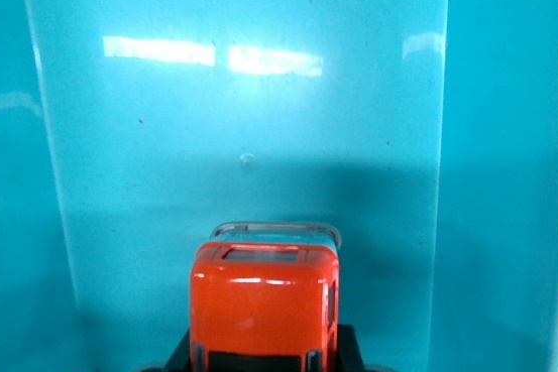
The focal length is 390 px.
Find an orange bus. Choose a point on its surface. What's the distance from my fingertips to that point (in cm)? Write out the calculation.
Where the fingertips would meet: at (274, 346), depth ~ 16.4 cm
Orange bus: at (264, 277), depth ~ 11.8 cm
Ahead = object depth - fingertip depth = 11.8 - 16.4 = -4.6 cm
Right of the fingertips ~ 0.0 cm
Down from the fingertips ~ -3.7 cm
Total distance = sqrt(ahead**2 + right**2 + down**2) = sqrt((-4.6)**2 + 0.0**2 + (-3.7)**2) = 5.9 cm
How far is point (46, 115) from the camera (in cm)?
20.8
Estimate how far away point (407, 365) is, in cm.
24.9
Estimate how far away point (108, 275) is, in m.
0.23
